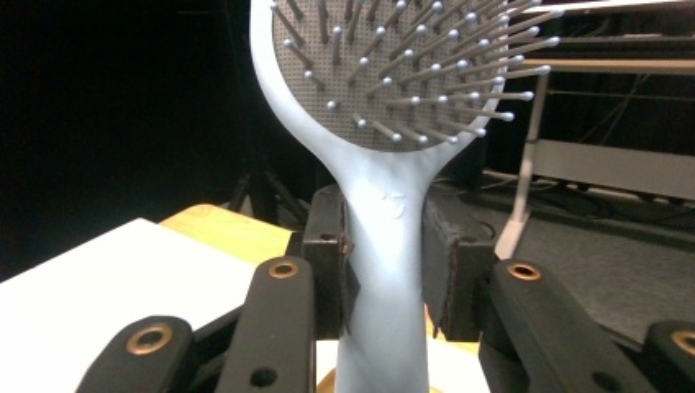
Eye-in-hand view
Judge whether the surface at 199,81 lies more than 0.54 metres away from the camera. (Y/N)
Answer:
Y
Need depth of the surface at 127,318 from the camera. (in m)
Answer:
0.3 metres
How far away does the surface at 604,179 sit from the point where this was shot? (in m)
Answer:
1.3 metres
